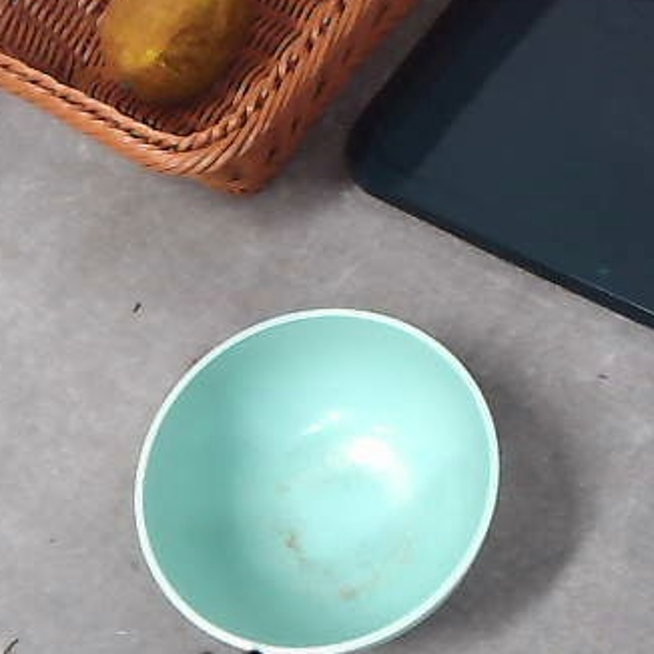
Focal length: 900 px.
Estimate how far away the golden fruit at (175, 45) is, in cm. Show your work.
Real size: about 6.4 cm
Edge pixels: (101, 45), (241, 45)
Size in the image = 241 - 101 = 140 px
Distance = focal length * real size / size in the image = 900 * 6.4 / 140 = 41.1 cm
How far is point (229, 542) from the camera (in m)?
0.334
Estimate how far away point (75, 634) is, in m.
0.360
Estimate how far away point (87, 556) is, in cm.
37.2
